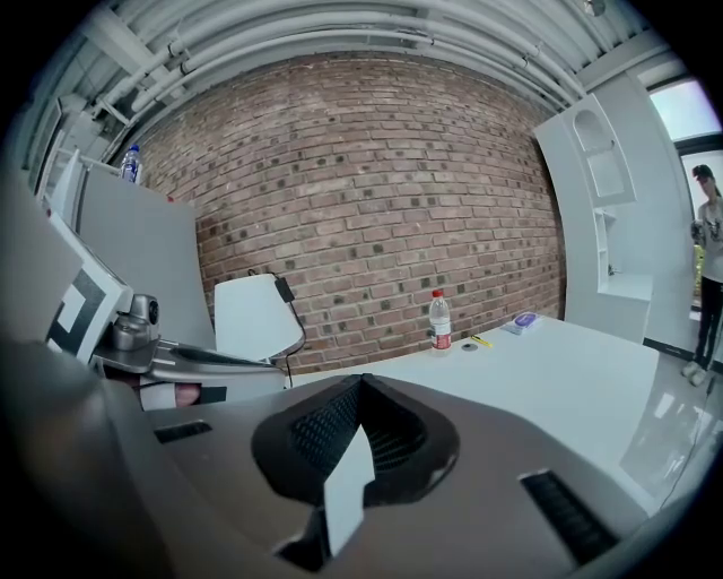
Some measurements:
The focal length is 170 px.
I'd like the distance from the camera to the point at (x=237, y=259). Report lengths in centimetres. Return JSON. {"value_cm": 62.2}
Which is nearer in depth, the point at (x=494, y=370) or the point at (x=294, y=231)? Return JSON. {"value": "point at (x=494, y=370)"}
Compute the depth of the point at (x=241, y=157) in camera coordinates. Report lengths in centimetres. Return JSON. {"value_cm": 56.3}
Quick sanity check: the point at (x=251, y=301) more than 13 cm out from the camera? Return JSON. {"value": true}
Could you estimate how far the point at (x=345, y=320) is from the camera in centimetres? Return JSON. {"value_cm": 69.3}
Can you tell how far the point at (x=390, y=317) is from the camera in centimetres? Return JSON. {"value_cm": 70.8}
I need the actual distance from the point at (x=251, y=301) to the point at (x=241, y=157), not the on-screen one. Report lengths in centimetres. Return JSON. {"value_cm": 75.2}
